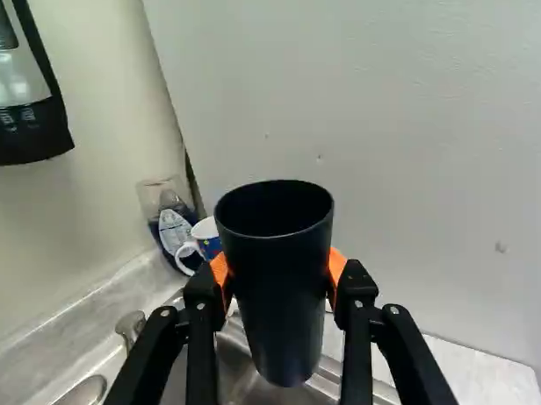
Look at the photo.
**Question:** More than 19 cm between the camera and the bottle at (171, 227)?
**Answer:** Yes

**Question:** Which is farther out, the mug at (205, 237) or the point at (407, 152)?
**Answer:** The mug at (205, 237)

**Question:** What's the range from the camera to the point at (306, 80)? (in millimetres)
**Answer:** 259 mm

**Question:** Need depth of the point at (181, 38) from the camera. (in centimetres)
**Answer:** 33.8 cm

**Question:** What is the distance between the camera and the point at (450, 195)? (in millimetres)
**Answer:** 218 mm

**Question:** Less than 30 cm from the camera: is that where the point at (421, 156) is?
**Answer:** Yes

